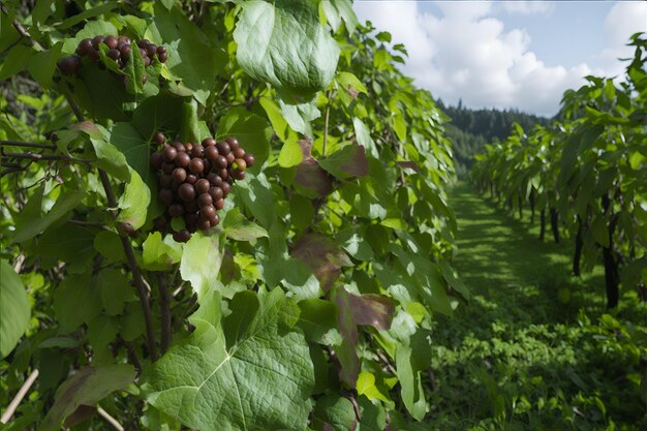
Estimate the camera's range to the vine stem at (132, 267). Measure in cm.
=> 81.2 cm
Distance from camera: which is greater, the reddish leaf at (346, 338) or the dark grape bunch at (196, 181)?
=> the reddish leaf
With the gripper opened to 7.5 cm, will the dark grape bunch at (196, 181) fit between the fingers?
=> no
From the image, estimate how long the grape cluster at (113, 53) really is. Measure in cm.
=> 12.5 cm
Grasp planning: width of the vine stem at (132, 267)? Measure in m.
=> 0.012 m
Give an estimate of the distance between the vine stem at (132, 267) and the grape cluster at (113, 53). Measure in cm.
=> 28.2 cm
